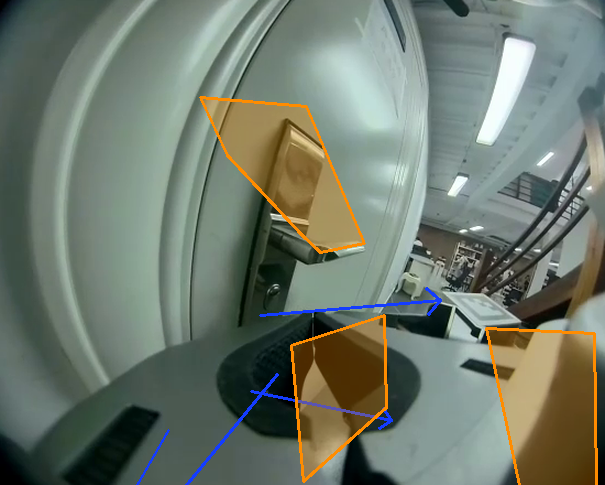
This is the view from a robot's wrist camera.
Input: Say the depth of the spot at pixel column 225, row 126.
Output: approx. 111 mm
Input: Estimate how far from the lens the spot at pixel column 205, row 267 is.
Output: approx. 141 mm
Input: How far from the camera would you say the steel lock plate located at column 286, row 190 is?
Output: approx. 169 mm
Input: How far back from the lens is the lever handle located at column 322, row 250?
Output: approx. 161 mm
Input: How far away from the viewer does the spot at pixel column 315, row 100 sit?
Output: approx. 164 mm
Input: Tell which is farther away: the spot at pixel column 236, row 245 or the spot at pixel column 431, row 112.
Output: the spot at pixel column 431, row 112
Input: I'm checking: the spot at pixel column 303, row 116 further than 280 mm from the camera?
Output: no
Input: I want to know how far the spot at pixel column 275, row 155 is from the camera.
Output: approx. 156 mm
